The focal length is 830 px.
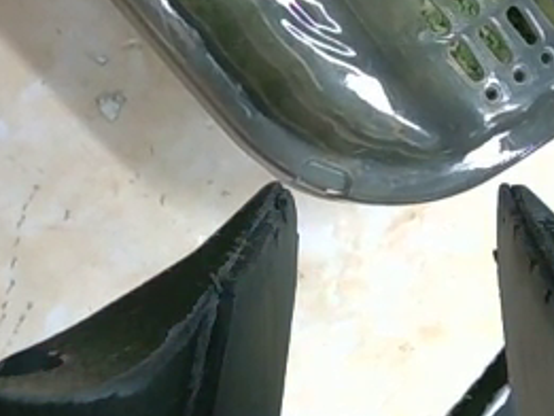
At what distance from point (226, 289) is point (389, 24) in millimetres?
124

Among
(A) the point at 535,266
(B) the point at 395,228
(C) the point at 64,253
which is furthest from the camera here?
(B) the point at 395,228

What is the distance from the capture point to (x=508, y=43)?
21.8 centimetres

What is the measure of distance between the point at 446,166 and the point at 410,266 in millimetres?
88

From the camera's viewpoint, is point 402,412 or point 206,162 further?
point 402,412

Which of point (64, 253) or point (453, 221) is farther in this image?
point (453, 221)

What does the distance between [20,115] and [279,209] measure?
0.147m

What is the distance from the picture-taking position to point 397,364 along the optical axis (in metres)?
0.303

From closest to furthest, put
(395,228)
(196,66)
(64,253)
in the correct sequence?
(196,66) < (64,253) < (395,228)

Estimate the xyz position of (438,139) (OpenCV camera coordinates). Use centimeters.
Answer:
(4.1, -1.8, 20.9)

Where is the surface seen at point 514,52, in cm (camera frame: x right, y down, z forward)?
(6.5, -4.2, 21.8)

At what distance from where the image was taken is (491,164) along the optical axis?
0.224 meters

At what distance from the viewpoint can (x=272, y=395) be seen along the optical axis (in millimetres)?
130

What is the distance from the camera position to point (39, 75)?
0.259 meters

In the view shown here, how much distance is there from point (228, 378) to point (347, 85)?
0.112m

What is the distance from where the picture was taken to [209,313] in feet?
0.308

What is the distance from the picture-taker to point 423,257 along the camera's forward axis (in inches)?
11.83

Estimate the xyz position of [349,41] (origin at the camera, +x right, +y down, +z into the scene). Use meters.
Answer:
(0.017, -0.040, 0.197)

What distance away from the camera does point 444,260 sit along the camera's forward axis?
0.303m

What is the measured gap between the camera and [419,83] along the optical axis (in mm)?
207

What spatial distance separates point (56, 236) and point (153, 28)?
0.299ft

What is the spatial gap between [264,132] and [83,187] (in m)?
0.081

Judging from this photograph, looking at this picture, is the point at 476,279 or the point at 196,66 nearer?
the point at 196,66
